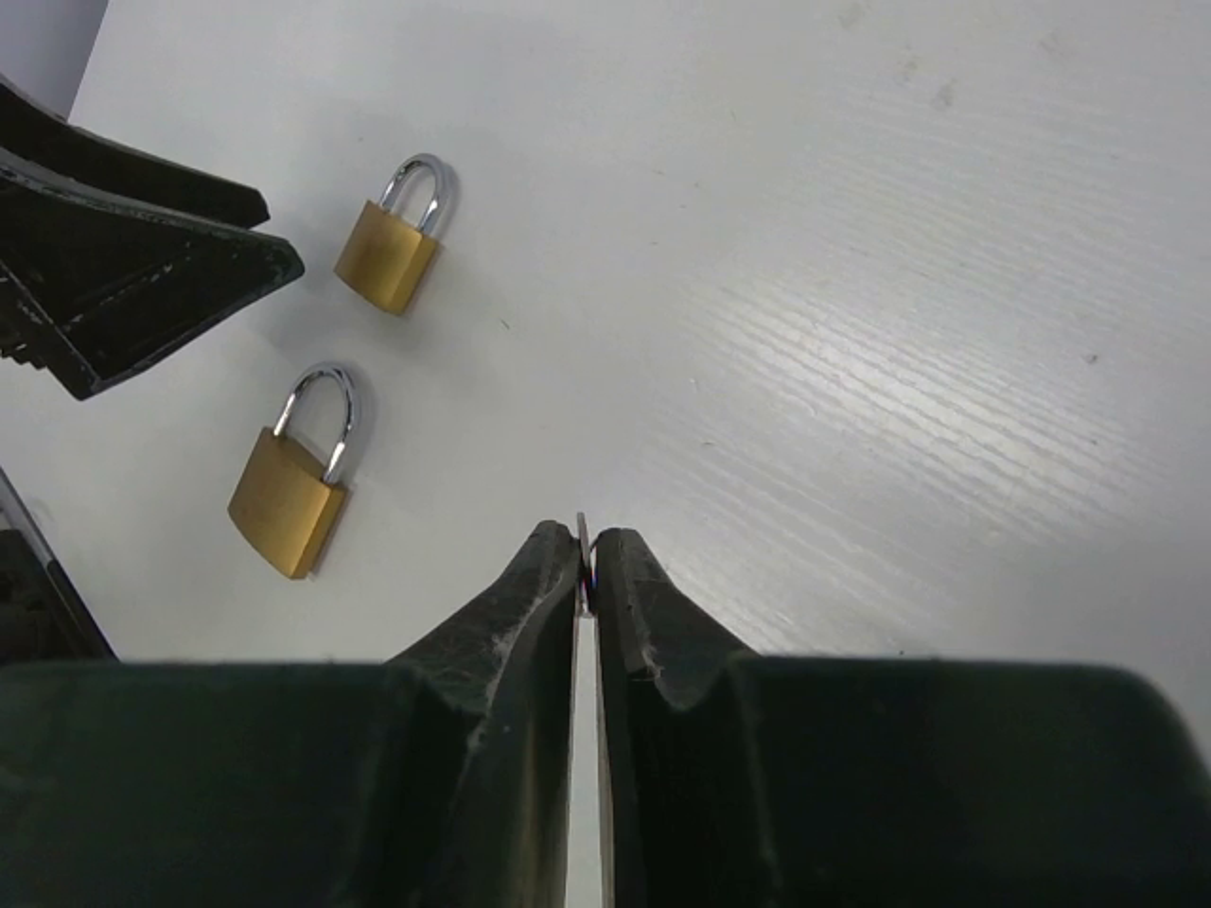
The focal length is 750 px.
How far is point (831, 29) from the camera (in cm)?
25.3
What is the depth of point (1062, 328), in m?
0.208
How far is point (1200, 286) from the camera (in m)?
0.192
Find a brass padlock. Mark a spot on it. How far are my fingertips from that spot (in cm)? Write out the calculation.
Where the fingertips would meet: pixel (588, 541), depth ≈ 14.9 cm
Brass padlock: pixel (288, 500), depth ≈ 35.9 cm
Forward = object depth - fingertip depth = 35.9 - 14.9 = 21.0 cm
Right of the fingertips ≈ -14.9 cm
Down from the fingertips ≈ 0.7 cm
Distance = √(forward² + right² + down²) = √(21.0² + (-14.9)² + 0.7²) = 25.8 cm
